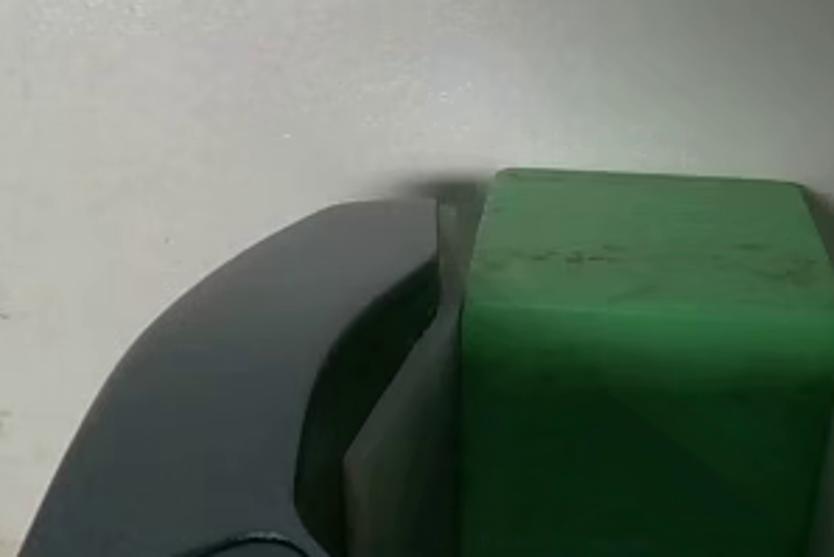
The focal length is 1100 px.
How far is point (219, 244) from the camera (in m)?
0.158
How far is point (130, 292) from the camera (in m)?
0.164
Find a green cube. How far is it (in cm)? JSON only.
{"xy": [656, 320], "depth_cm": 10.8}
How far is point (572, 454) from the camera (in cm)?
11.4
